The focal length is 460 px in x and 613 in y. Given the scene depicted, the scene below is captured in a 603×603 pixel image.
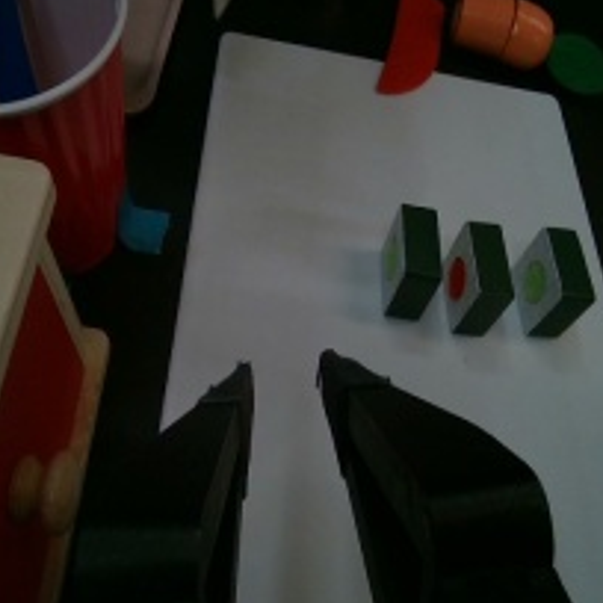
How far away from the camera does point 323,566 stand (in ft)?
0.678

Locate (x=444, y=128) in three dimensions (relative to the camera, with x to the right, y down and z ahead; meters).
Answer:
(0.099, -0.090, 0.323)

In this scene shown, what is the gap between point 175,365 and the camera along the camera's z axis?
0.759 ft

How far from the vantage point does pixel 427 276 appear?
9.18 inches

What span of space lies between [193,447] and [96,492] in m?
0.142

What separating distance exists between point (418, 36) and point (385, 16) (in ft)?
0.096

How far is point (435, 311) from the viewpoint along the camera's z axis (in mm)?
265

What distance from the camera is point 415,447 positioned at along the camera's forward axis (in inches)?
3.38

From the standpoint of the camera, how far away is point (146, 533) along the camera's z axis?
69mm

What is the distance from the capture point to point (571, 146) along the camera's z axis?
336mm

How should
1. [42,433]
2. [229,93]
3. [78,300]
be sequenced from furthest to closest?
[229,93] > [78,300] > [42,433]

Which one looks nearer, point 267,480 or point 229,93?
point 267,480

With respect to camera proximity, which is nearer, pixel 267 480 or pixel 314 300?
pixel 267 480

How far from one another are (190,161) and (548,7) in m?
0.326

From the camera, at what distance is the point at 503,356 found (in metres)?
0.261

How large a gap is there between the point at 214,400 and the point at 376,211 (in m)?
0.197

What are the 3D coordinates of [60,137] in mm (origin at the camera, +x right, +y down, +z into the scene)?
(-95, -49, 175)

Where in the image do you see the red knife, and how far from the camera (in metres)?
(412, 13), 0.366 metres
